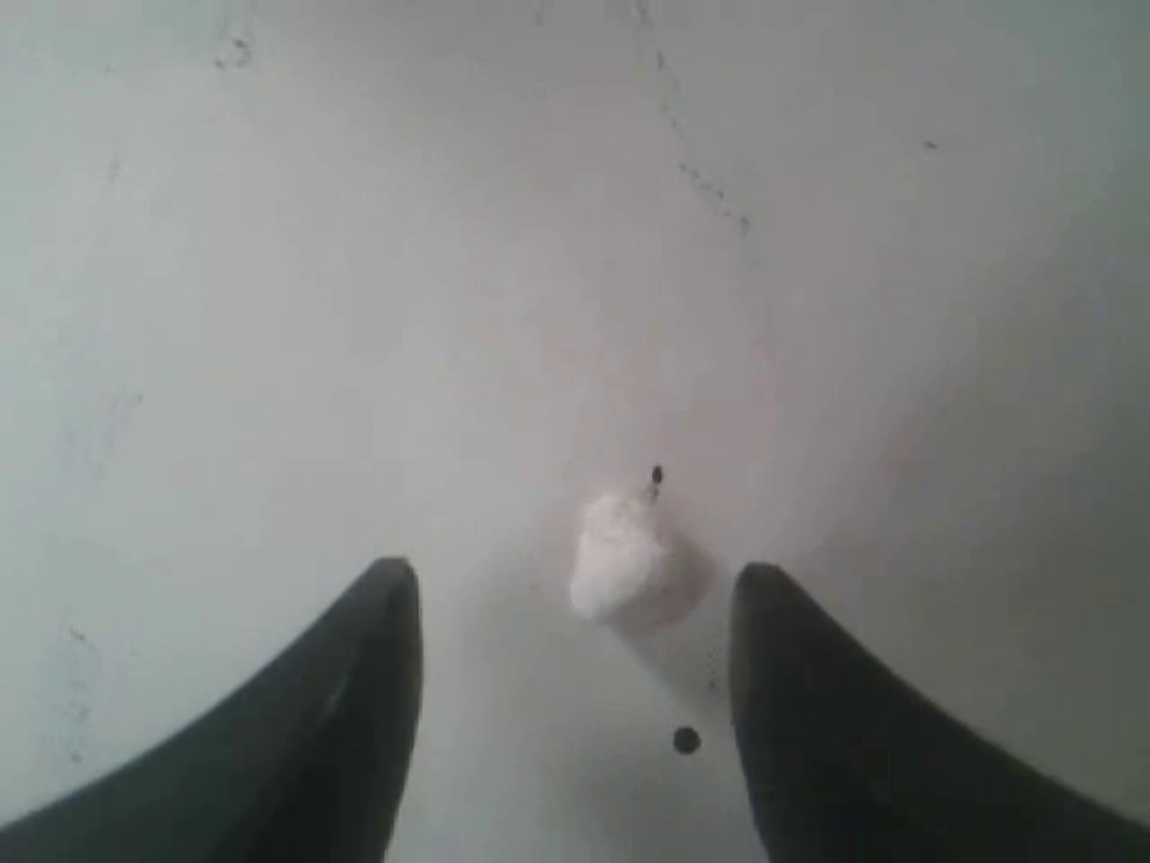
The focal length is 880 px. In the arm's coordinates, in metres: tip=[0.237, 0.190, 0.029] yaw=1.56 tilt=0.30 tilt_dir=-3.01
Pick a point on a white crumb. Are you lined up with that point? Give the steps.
White crumb: pixel (624, 563)
Going straight down, the gripper lands at: (572, 587)
Error right in the image ≈ 0.008 m
Error up in the image ≈ 0.005 m
Image right, in the arm's axes = (cos(yaw), sin(yaw)) = (cos(1.56), sin(1.56)) = (0.011, 1.000)
Image up, in the arm's axes = (-sin(yaw), cos(yaw)) = (-1.000, 0.011)
Move = error right × image right + error up × image up = 0.008 × (0.011, 1.000) + 0.005 × (-1.000, 0.011) = (-0.005, 0.008) m
Target = tip + move = (0.237, 0.190) + (-0.005, 0.008) = (0.232, 0.198) m
Distance to move = √((-0.005)² + 0.008²) = 0.009 m
Lined up (within 0.02 m)? 0.009 < 0.02, so yes
